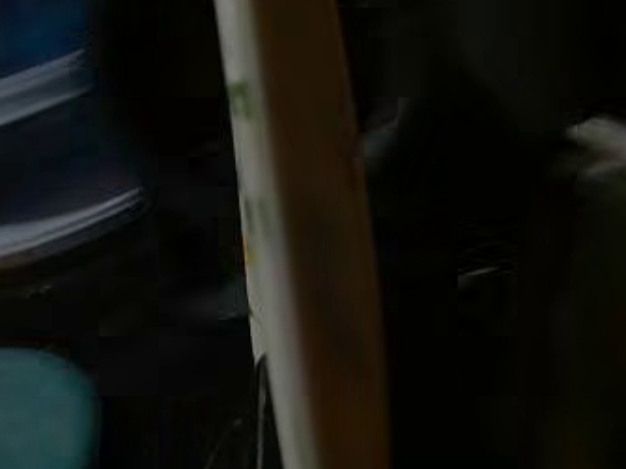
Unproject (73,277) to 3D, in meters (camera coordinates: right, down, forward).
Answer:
(-0.149, 0.027, 0.465)

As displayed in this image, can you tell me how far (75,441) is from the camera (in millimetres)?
266

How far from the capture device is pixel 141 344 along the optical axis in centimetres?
35.7

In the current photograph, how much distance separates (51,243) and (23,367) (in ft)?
0.697

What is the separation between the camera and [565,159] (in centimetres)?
40.7

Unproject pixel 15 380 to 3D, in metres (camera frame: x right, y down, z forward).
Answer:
(-0.126, 0.062, 0.314)

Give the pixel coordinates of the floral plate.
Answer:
(288, 268)

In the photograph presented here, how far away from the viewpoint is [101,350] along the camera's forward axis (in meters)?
0.363

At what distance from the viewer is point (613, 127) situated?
41.8cm

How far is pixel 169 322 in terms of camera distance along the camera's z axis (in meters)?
0.368

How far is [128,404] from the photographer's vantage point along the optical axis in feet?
1.030

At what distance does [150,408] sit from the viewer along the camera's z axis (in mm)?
306
